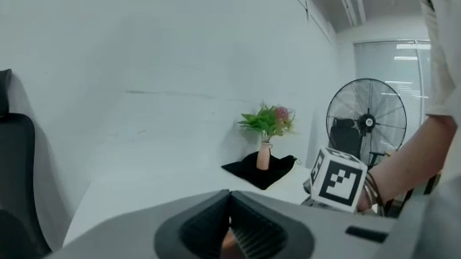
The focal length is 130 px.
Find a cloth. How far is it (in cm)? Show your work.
Pixel: (245, 169)
Endpoints: (221, 167), (285, 173)
Span in pixels = √((285 − 221)² + (173 − 167)²) = 64 px
Actual span ≈ 29.7 cm
Distance from the camera = focal length × actual span / span in pixels = 130 × 29.7 / 64 = 60.3 cm
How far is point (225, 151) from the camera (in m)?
0.61
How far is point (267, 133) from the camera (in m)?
0.61
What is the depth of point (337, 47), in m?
1.76
